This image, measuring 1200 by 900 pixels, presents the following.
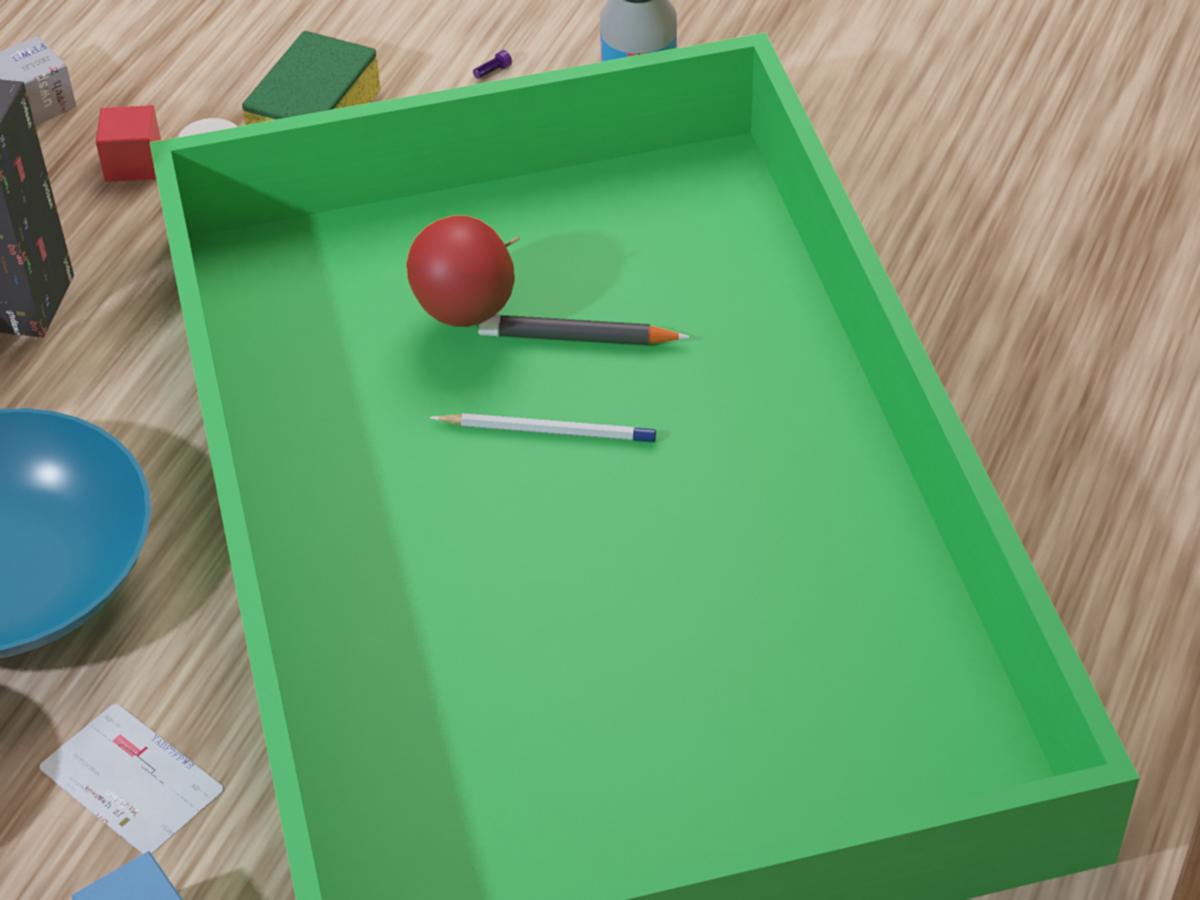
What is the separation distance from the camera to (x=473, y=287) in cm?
135.2

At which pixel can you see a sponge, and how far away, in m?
(314,79), 1.528 m

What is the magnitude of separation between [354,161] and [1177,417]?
53.5cm

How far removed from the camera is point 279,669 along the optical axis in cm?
123.8

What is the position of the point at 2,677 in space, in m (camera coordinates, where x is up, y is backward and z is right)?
(-0.123, -1.243, -0.323)

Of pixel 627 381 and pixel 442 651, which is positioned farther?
pixel 627 381

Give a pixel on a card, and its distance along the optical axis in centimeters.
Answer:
(131, 779), 119.5 centimeters

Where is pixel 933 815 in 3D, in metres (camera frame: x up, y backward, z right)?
(-0.172, -1.082, 0.157)

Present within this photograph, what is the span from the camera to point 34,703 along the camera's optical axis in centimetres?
123.0

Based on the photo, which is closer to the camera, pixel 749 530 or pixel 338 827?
pixel 338 827

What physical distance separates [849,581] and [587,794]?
0.20 metres

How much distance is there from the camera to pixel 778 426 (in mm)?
1351

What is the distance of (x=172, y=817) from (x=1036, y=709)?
0.45m

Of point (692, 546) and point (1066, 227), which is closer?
point (692, 546)

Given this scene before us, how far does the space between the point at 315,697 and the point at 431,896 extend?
14.1cm

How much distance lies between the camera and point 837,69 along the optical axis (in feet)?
5.18

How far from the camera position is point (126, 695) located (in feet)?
4.04

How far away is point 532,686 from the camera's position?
122.7 cm

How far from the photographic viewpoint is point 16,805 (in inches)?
46.72
